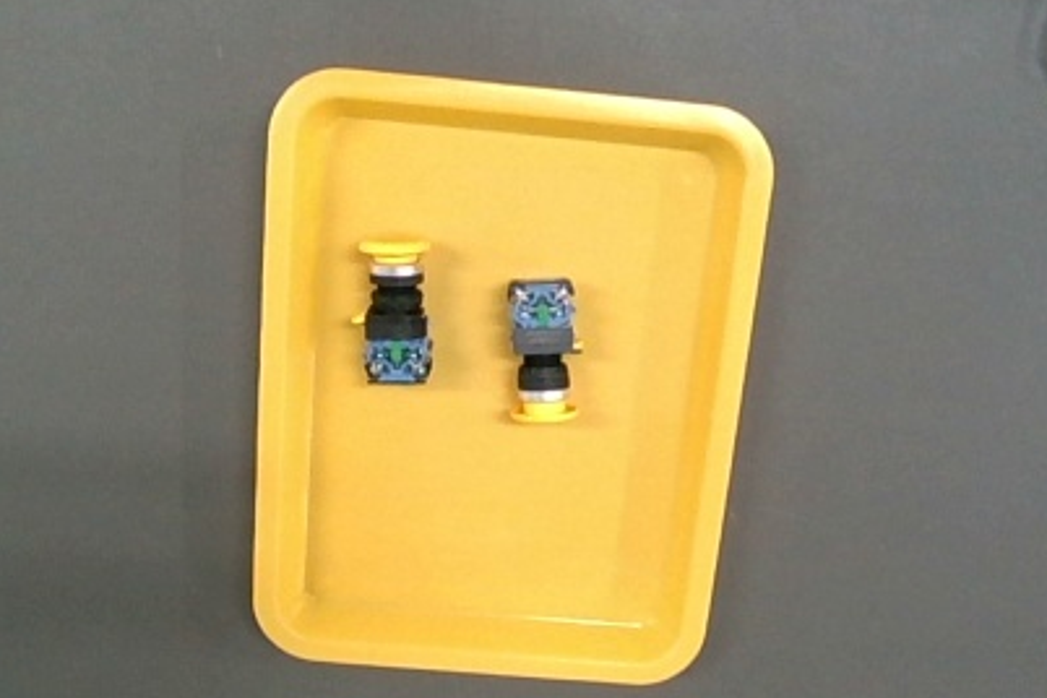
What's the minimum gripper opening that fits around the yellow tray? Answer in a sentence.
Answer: It measures about 26.4 cm.
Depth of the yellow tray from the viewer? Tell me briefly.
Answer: Roughly 60.5 cm from the viewpoint.
